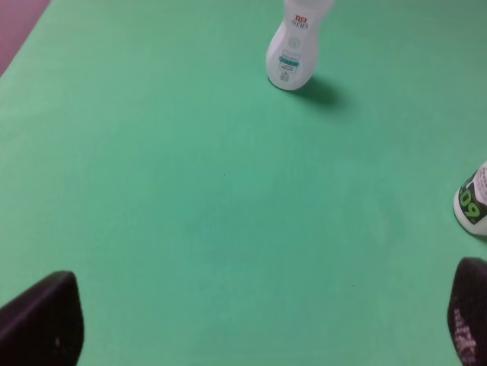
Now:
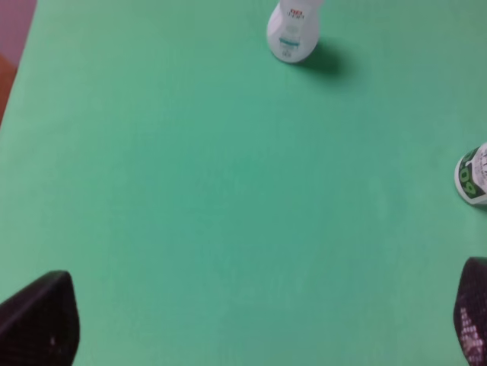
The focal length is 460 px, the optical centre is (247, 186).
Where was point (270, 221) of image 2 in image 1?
[261, 230]
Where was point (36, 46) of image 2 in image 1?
[34, 46]
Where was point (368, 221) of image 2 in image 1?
[367, 240]
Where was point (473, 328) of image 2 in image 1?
on the gripper
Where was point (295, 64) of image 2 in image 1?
[291, 92]
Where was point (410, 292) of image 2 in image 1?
[417, 320]
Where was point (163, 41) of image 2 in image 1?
[163, 58]
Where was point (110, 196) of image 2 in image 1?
[85, 187]
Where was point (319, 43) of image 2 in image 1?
[313, 78]
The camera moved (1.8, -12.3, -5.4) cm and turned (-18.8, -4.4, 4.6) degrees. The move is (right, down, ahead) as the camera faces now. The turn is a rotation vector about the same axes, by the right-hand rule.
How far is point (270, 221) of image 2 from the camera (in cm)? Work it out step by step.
In image 1: (261, 230)
Lens distortion: small
Corrected for the turn = (261, 230) rotated by (18.8, 4.4, -4.6) degrees = (295, 74)
Parallax in y = 74 - 221 = -147 px
Pixels from centre = 74 - 186 = -112 px
Depth = (focal length * move down - pixels from centre * move ahead) / parallax = (460 * (-12.3) - (-112) * (-5.4)) / (-147) = (-5658 - 604.8) / (-147) = -6262.8 / (-147) = 42.6 cm
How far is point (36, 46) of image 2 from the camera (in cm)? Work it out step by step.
In image 1: (34, 46)
Lens distortion: small
Corrected for the turn = (34, 46) rotated by (18.8, 4.4, -4.6) degrees = (26, -115)
Parallax in y = -115 - 46 = -161 px
Pixels from centre = -115 - 186 = -301 px
Depth = (focal length * move down - pixels from centre * move ahead) / parallax = (460 * (-12.3) - (-301) * (-5.4)) / (-161) = (-5658 - 1625.4) / (-161) = -7283.4 / (-161) = 45.2 cm
